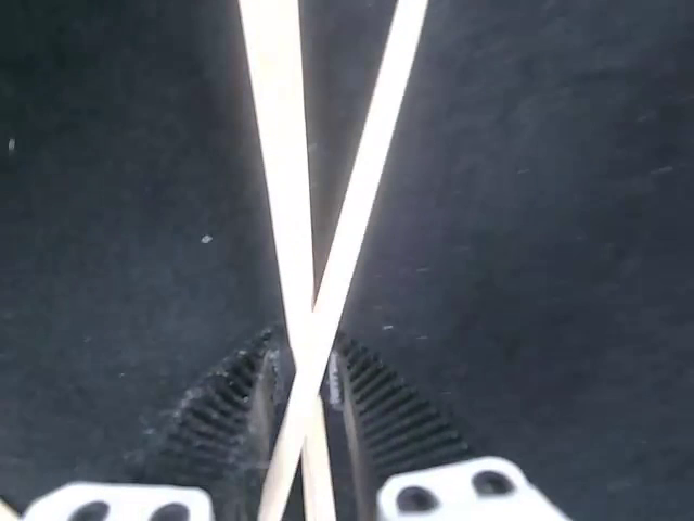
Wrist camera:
Operator: How far is point (467, 21) from point (334, 70) (m)?
Robot: roughly 0.034 m
Operator: Say whether point (334, 70) sits closer to the lens than point (368, 302) does.
Robot: yep
Operator: Given point (241, 420) and point (467, 21), return the one closer to the camera.
Robot: point (241, 420)
Operator: Estimate the camera's range to point (272, 313). Give it in m.
Robot: roughly 0.134 m
Operator: Let me know the depth of point (657, 52). Give it in m.
Robot: roughly 0.129 m
Operator: Depth of point (141, 266) from the viewer (m)?
Robot: roughly 0.124 m
Operator: Give me the direct distance from point (657, 52) to point (368, 302). Give it in m.
Robot: roughly 0.101 m
